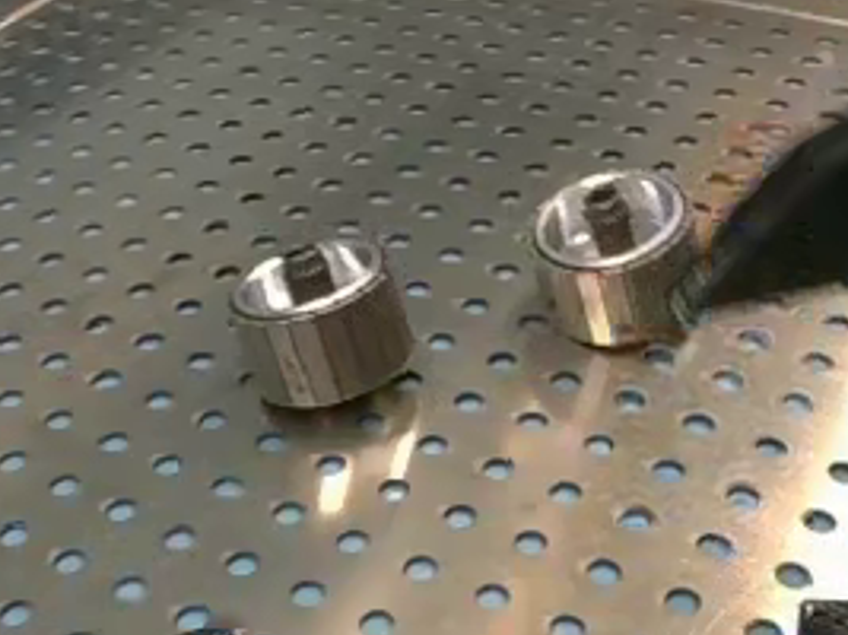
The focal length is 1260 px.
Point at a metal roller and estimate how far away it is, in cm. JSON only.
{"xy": [319, 315], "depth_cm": 27.0}
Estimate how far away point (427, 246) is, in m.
0.328
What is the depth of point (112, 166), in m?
0.367
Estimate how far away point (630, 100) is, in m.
0.374
